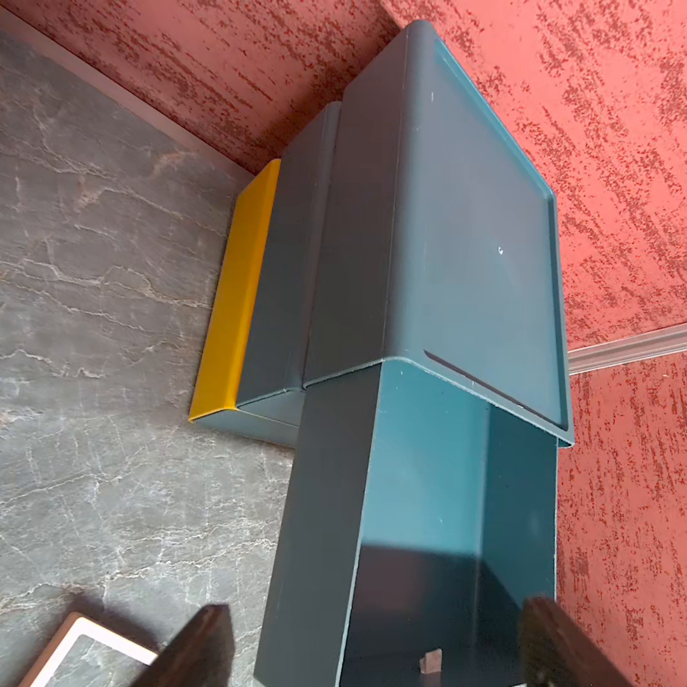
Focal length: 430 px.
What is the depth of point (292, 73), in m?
0.35
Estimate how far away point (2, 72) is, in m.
0.29
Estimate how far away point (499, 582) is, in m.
0.31
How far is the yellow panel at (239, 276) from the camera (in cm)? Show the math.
Actual size ≈ 19.5 cm
Edge pixels: (212, 414), (260, 172)
Apparent size = √((260 − 212)² + (414 − 172)²) = 247 px
Depth = focal length × actual size / apparent size = 430 × 19.5 / 247 = 33.9 cm
